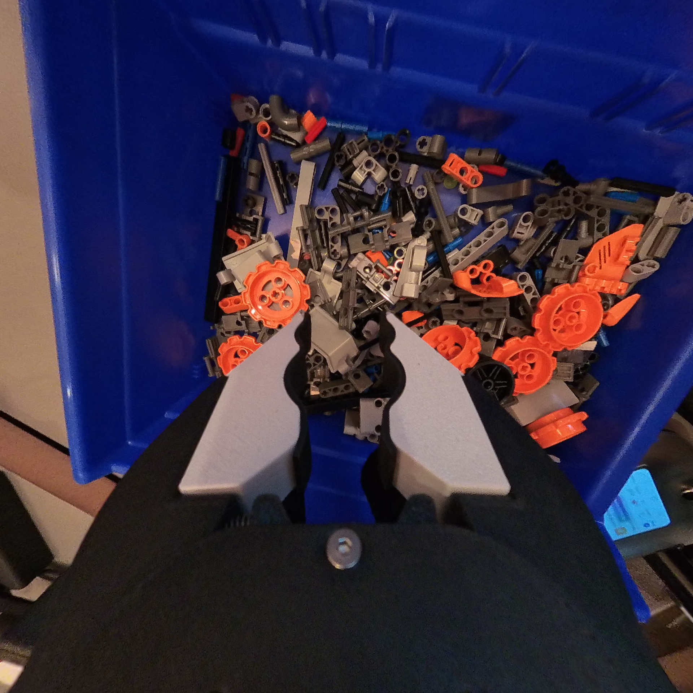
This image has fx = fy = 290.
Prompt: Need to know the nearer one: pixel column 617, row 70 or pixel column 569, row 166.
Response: From the camera's viewpoint, the closer of pixel column 617, row 70 and pixel column 569, row 166 is pixel column 617, row 70.

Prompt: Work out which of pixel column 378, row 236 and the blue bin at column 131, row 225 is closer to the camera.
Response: Of the two, pixel column 378, row 236 and the blue bin at column 131, row 225, the one nearest the camera is the blue bin at column 131, row 225.

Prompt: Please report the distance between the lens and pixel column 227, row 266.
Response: Pixel column 227, row 266 lies at roughly 18.6 cm from the camera.

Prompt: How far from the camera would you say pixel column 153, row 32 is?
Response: Judging by eye, pixel column 153, row 32 is 11.2 cm from the camera.

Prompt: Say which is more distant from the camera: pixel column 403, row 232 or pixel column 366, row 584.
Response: Of pixel column 403, row 232 and pixel column 366, row 584, the more remote from the camera is pixel column 403, row 232.

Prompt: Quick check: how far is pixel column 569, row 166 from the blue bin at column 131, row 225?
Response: The distance from pixel column 569, row 166 to the blue bin at column 131, row 225 is 22.0 cm.

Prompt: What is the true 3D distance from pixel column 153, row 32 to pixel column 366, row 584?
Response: As the crow flies, pixel column 153, row 32 to pixel column 366, row 584 is 18.9 cm.

